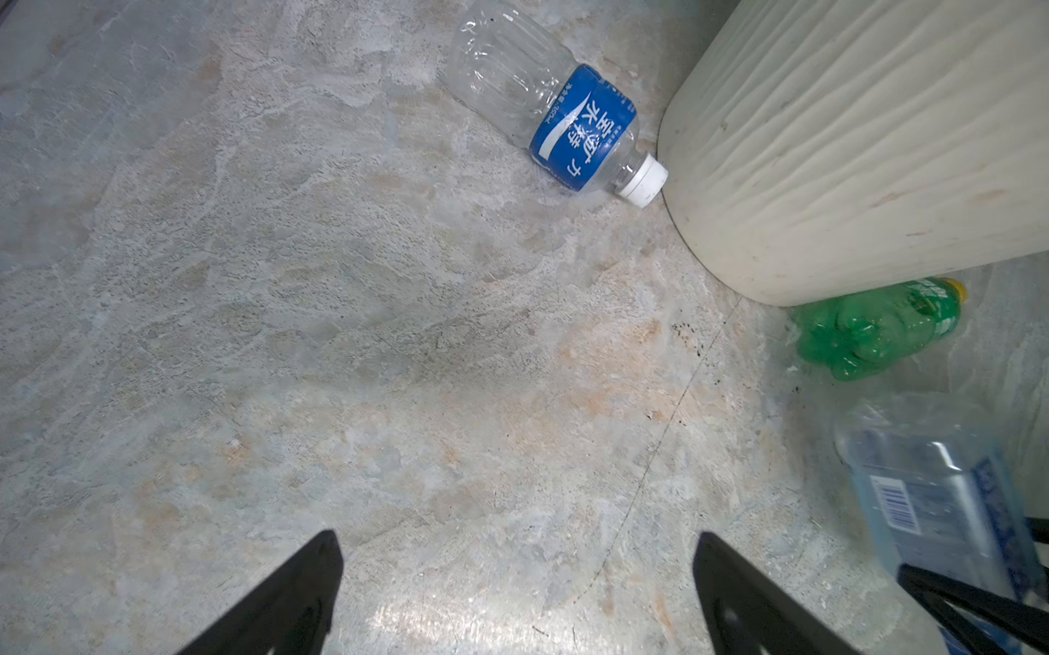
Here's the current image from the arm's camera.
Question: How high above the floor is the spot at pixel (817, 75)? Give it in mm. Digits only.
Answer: 128

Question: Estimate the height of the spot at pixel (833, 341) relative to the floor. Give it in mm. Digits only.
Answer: 33

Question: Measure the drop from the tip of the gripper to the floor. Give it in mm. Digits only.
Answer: 143

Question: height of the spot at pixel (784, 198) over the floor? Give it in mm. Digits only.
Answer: 86

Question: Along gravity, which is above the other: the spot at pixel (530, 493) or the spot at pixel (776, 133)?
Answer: spot at pixel (776, 133)

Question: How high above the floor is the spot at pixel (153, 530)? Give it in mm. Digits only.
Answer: 0

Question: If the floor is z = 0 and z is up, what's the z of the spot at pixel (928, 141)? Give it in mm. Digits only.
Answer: 149

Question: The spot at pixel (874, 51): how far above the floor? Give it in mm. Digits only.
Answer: 150

